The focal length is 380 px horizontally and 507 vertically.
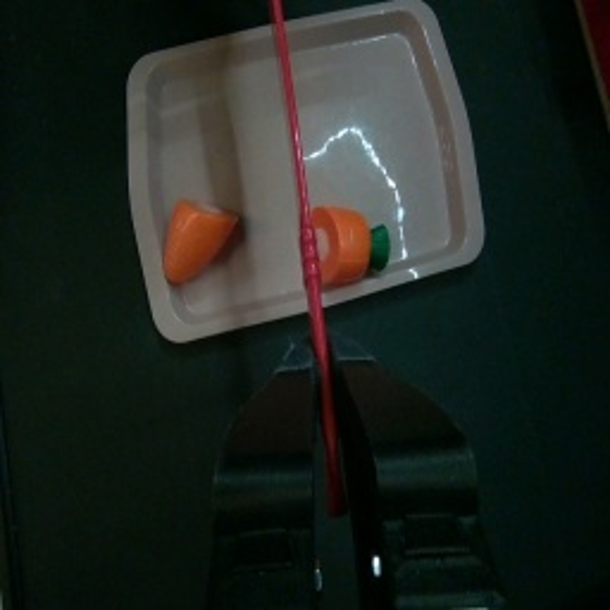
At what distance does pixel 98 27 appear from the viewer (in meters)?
0.272

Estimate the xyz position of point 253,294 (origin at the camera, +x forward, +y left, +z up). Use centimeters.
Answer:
(24.3, 3.5, 0.4)

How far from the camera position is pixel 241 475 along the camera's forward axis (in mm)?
72

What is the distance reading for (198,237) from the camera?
22.0 centimetres

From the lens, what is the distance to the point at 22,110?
259mm

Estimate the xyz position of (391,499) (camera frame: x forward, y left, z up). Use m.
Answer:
(0.071, -0.016, -0.028)

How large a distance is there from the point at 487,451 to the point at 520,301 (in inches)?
3.12

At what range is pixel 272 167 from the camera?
10.15 inches

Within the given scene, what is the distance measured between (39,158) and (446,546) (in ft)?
0.982

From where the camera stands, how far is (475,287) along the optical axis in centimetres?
25.2

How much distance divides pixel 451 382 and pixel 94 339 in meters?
0.230

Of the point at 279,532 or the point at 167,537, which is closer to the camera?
the point at 279,532

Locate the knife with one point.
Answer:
(306, 215)

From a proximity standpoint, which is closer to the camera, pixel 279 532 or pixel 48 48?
pixel 279 532

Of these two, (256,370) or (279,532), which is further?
(256,370)

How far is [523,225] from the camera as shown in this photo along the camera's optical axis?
261 millimetres

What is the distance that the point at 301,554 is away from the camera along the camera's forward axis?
6.9 cm

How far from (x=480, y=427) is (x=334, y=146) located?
6.71 inches
